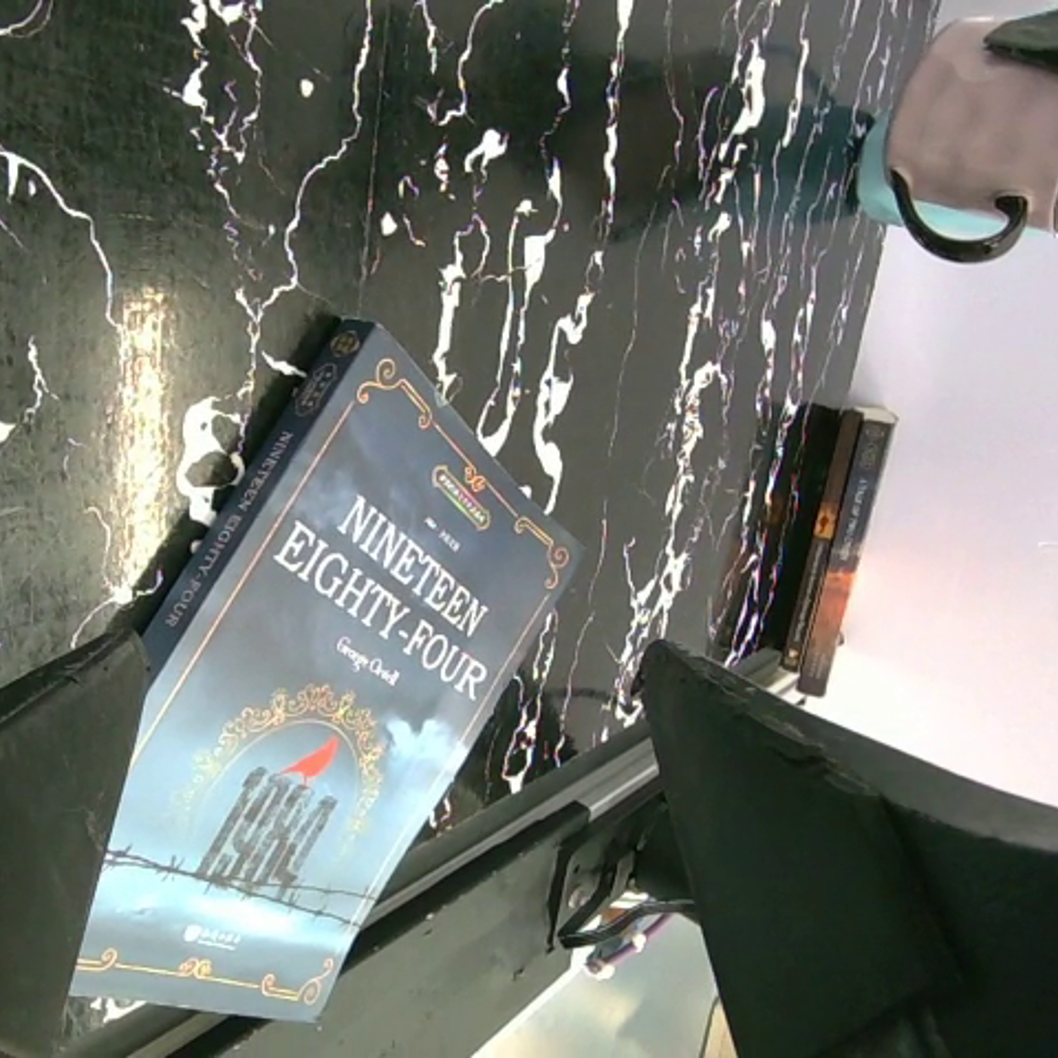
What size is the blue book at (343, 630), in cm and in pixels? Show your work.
True size ≈ 20.8 cm
Edges: (132, 997), (462, 424)
Apparent size = √((462 − 132)² + (997 − 424)²) = 661 px
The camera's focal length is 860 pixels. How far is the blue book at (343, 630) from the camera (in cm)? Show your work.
Distance from the camera = focal length × true size ÷ apparent size = 860 × 20.8 ÷ 661 = 27.1 cm
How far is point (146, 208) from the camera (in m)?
0.213
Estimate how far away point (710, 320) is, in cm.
45.1
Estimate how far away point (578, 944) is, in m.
0.522
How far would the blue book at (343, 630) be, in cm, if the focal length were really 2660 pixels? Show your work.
Distance from the camera = focal length × true size ÷ apparent size = 2660 × 20.8 ÷ 661 = 83.7 cm
